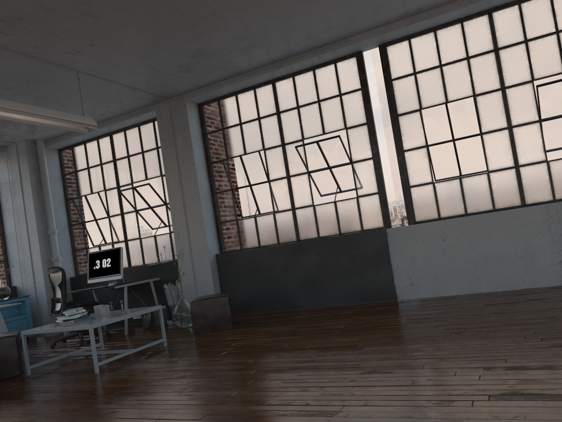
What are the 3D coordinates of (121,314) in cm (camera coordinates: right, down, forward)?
(-163, 92, 497)

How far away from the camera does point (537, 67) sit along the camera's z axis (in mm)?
5359

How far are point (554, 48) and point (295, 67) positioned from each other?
9.84 feet

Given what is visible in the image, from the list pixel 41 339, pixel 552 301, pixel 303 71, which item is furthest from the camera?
pixel 41 339

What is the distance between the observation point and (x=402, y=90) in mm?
6009

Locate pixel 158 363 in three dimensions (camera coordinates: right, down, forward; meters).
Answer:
(-1.13, 1.27, 4.46)

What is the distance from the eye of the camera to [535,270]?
209 inches

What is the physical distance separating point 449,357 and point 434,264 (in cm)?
270

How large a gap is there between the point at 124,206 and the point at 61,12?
4.04m

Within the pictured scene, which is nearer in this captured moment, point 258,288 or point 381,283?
point 381,283

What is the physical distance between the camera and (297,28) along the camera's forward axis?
5.45 meters

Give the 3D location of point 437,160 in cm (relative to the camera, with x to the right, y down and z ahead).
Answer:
(190, -78, 592)

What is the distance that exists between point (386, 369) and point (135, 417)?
159 centimetres

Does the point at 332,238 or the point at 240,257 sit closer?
the point at 332,238

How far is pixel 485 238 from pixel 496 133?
3.96 ft

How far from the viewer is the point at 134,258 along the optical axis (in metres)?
7.97

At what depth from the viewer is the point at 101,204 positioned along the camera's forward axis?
815 centimetres

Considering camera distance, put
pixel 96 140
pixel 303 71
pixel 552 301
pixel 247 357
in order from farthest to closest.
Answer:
pixel 96 140
pixel 303 71
pixel 552 301
pixel 247 357

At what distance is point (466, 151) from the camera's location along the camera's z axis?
5.76 metres

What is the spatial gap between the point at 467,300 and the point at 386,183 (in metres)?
28.1

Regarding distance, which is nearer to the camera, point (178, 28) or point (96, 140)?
point (178, 28)

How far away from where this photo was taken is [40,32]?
15.3ft

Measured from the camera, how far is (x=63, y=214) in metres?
8.51
